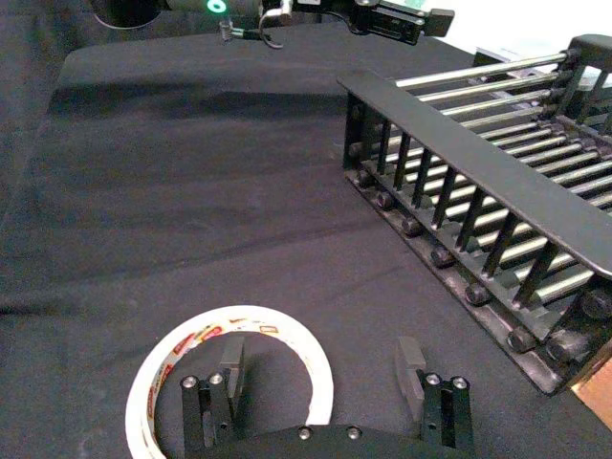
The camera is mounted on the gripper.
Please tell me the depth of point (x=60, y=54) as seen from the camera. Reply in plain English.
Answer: It's roughly 78.5 cm from the lens.
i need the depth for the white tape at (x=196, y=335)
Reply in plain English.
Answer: The white tape at (x=196, y=335) sits about 19.2 cm away.
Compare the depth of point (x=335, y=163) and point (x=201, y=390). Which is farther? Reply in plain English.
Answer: It would be point (x=335, y=163).
